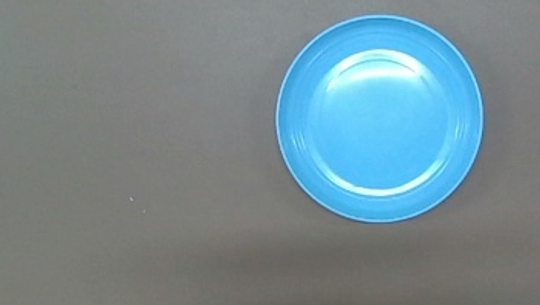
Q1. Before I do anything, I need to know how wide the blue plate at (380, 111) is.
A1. about 0.197 meters

